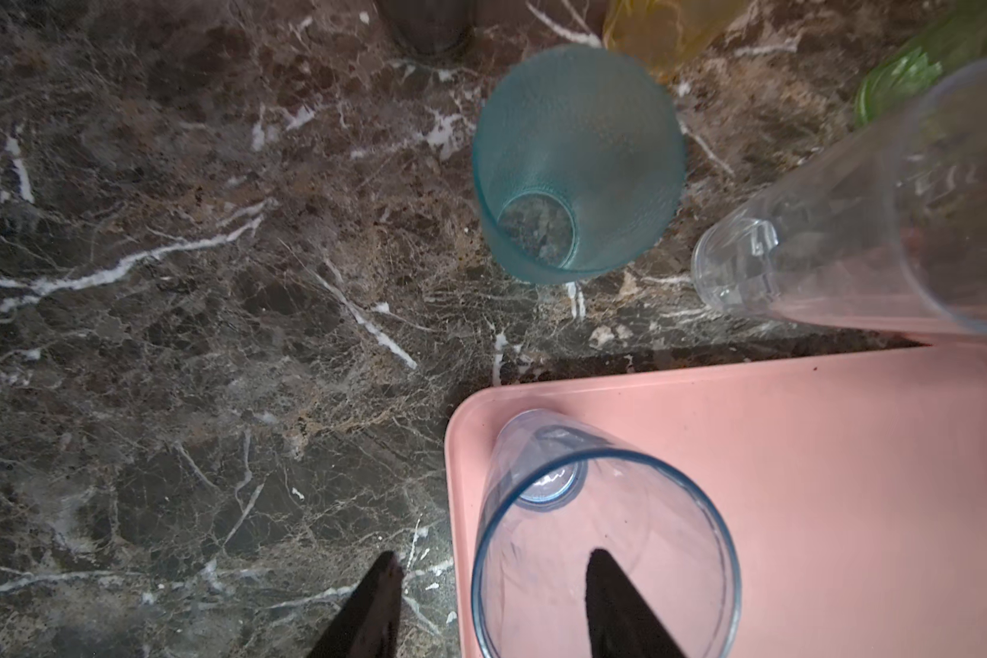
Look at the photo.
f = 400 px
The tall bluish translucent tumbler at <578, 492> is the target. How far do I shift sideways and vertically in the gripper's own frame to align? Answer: Right by 6.0 cm / down by 10.8 cm
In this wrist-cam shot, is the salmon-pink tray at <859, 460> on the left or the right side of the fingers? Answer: Right
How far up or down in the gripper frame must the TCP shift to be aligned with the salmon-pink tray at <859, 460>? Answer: Down by 9.8 cm
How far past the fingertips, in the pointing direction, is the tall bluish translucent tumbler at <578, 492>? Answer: About 12.8 cm
